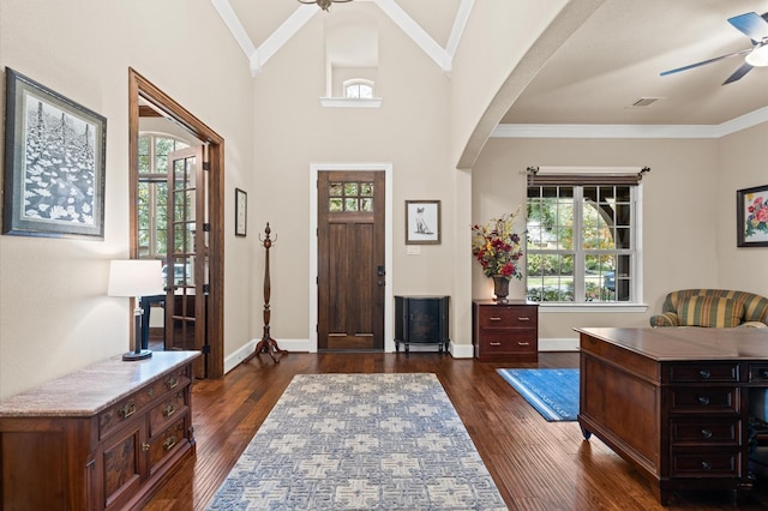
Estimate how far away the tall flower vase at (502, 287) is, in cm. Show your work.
Endpoints: (500, 275), (503, 302)
Physical size ≈ 32.1 cm
Apparent size = √((503 − 500)² + (302 − 275)²) = 27 px
Focal length ≈ 420 px
Depth = focal length × physical size / apparent size = 420 × 32.1 / 27 = 499.3 cm
